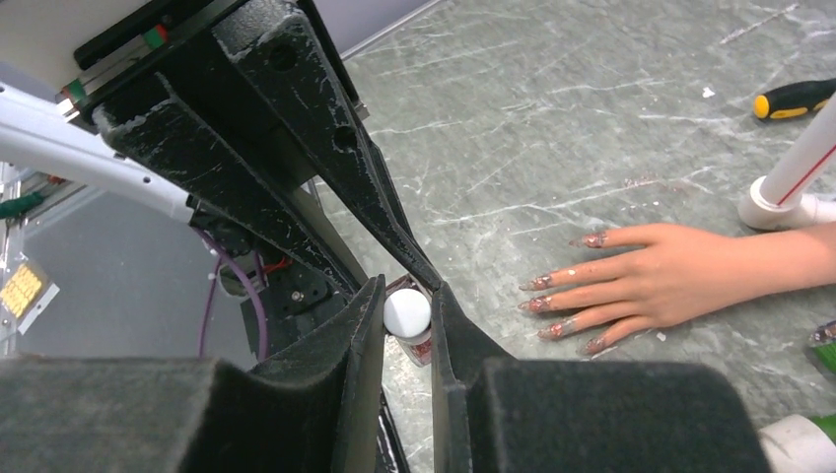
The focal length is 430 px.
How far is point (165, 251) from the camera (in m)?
0.592
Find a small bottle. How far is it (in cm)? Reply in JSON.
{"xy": [407, 303], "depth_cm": 13.2}
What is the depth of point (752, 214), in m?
0.354
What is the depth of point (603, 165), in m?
0.443
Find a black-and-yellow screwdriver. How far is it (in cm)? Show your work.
Position in the image: (797, 99)
Opposite edges: (791, 83), (799, 115)
Apparent size = √((799 - 791)² + (115 - 83)²) = 33 px
Actual size ≈ 3.0 cm
Distance = focal length × actual size / apparent size = 430 × 3.0 / 33 = 39.1 cm
